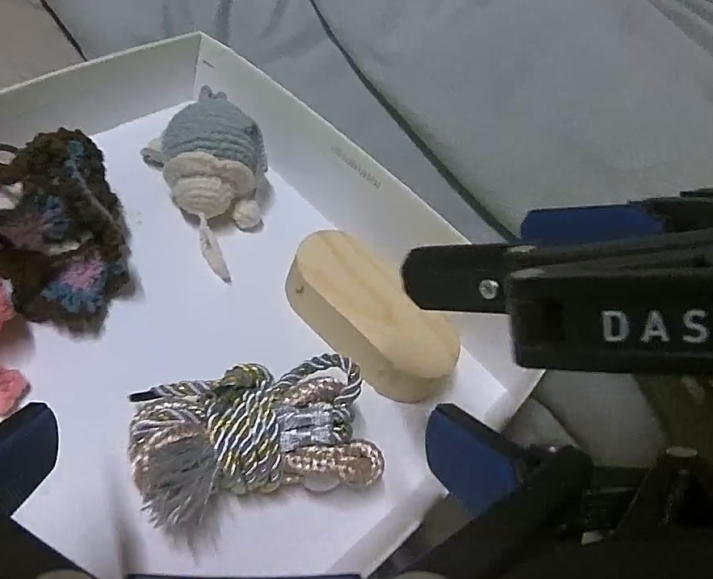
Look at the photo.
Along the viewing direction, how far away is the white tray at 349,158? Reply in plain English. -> Its depth is about 0.307 m.
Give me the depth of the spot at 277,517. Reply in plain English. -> About 0.225 m.
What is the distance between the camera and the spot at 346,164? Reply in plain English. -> Approximately 0.310 m.
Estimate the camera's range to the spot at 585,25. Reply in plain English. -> 0.303 m, roughly.
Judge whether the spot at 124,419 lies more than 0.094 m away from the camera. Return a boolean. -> True
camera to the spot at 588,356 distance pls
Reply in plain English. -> Close to 0.110 m.
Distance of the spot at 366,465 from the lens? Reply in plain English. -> About 0.221 m.
